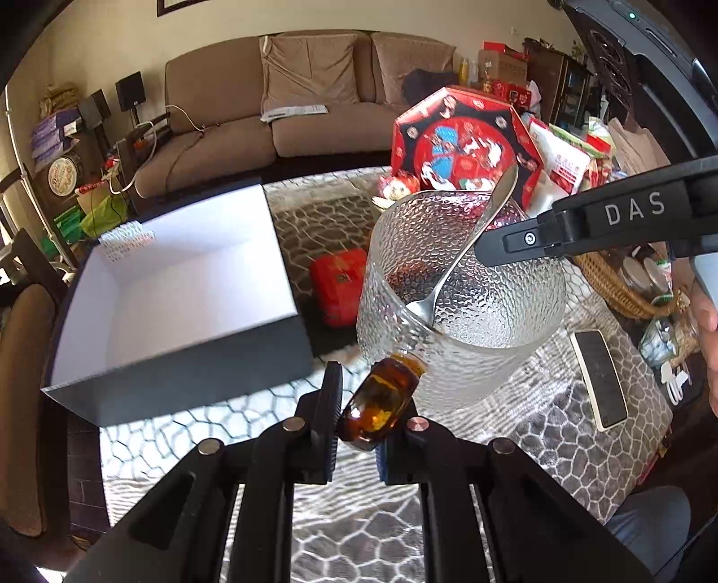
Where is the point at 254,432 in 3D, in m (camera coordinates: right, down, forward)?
(-0.110, 0.139, 0.255)

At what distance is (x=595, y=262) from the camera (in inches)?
14.80

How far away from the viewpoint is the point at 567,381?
0.939ft

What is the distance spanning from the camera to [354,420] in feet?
0.271

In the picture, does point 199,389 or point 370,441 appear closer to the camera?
point 370,441

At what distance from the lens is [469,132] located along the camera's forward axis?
32.1cm

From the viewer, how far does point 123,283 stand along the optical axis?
364 mm

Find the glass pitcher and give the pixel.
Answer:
(458, 305)

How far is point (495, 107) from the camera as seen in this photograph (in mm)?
276

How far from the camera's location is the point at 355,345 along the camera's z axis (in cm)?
32.7

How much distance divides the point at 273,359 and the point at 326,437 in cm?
17.9

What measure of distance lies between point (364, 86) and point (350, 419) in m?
1.549

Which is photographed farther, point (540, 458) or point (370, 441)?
point (540, 458)

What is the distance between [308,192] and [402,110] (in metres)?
0.930

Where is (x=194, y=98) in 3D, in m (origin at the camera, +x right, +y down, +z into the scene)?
(-0.868, -1.068, 0.974)

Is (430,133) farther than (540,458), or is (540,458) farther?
(430,133)

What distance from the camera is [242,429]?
0.256 metres

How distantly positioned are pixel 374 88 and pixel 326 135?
585 millimetres

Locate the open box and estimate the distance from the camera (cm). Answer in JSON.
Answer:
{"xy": [180, 292], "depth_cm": 36.9}
